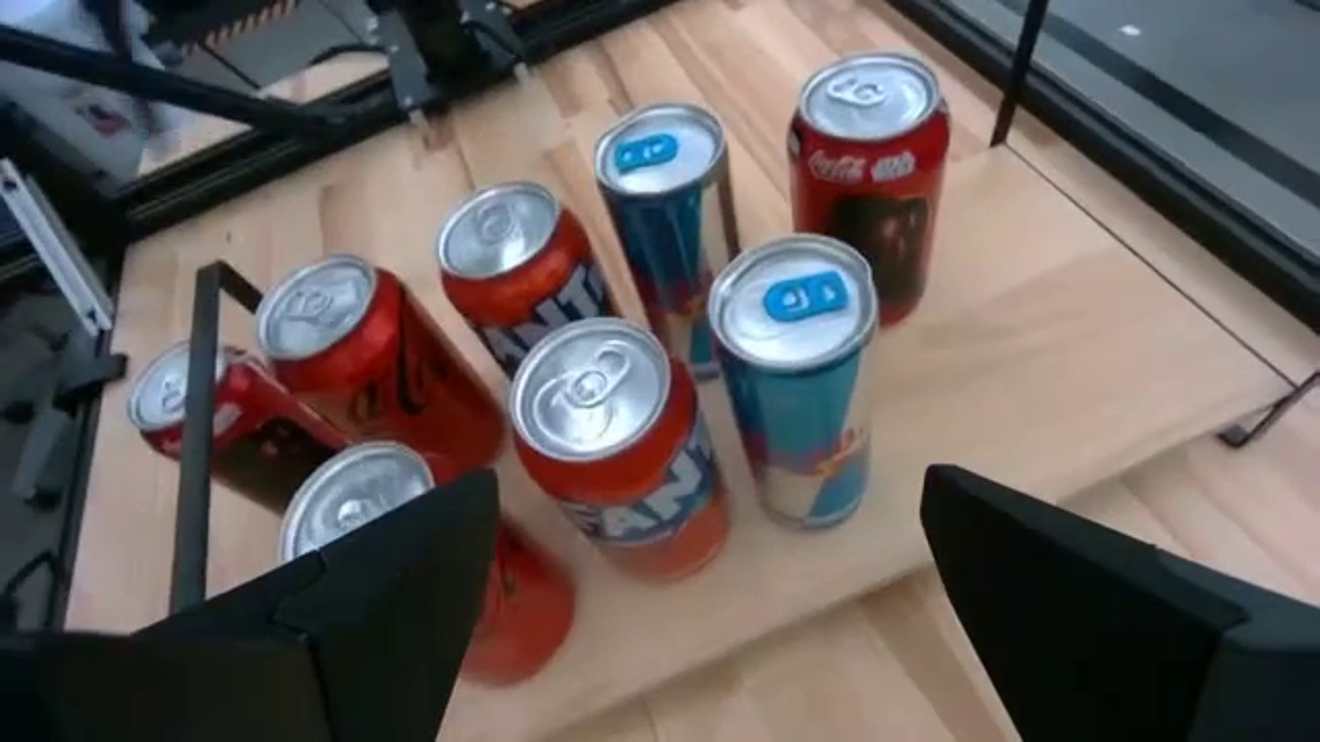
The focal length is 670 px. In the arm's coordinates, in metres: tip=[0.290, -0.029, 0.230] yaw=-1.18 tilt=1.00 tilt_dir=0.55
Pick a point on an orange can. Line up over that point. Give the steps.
Orange can: pixel (611, 442)
Where the gripper would land: (801, 718)
Offset right in the picture ≈ -0.042 m
Offset up in the picture ≈ 0.055 m
Picture right, in the arm's axes = (cos(yaw), sin(yaw)) = (cos(-1.18), sin(-1.18)) = (0.381, -0.925)
Picture up, in the arm's axes = (-sin(yaw), cos(yaw)) = (0.925, 0.381)
Move = offset right × picture right + offset up × picture up = -0.042 × (0.381, -0.925) + 0.055 × (0.925, 0.381) = (0.035, 0.060) m
New position = tip + move = (0.290, -0.029) + (0.035, 0.060) = (0.325, 0.031) m
Length of the move = √(0.035² + 0.060²) = 0.069 m
Lined up already (within 0.02 m)? 0.069 ≥ 0.02, so no
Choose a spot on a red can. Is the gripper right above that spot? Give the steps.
Red can: pixel (869, 132)
Where the gripper would land: (801, 718)
Offset right in the picture ≈ 0.057 m
Offset up in the picture ≈ 0.175 m
Picture right, in the arm's axes = (cos(yaw), sin(yaw)) = (cos(-1.18), sin(-1.18)) = (0.381, -0.925)
Picture up, in the arm's axes = (-sin(yaw), cos(yaw)) = (0.925, 0.381)
Move = offset right × picture right + offset up × picture up = 0.057 × (0.381, -0.925) + 0.175 × (0.925, 0.381) = (0.184, 0.014) m
New position = tip + move = (0.290, -0.029) + (0.184, 0.014) = (0.474, -0.015) m
Length of the move = √(0.184² + 0.014²) = 0.185 m
Lined up (within 0.02 m)? 0.185 ≥ 0.02, so no
